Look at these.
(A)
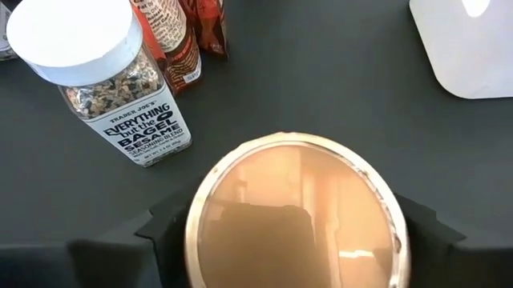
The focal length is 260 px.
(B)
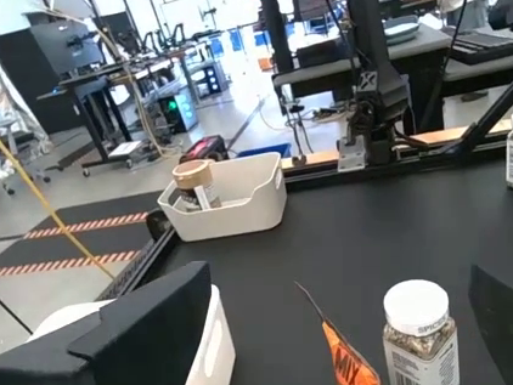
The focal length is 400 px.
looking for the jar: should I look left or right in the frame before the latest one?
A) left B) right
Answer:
A)
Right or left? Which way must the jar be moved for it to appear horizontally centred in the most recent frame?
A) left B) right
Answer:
A)
